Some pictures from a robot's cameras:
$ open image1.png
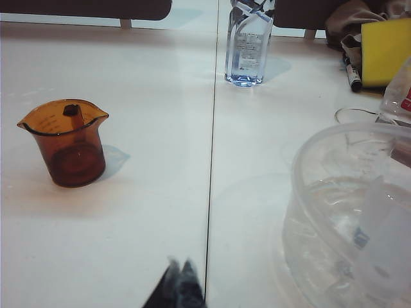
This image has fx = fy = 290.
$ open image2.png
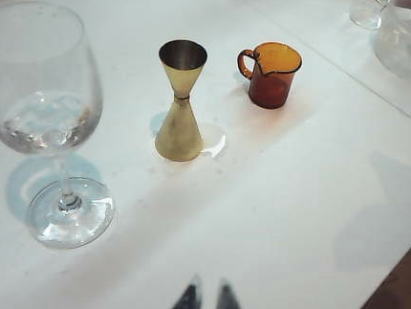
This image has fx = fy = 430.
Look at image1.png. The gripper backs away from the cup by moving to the right.
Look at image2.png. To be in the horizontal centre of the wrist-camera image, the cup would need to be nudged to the left.
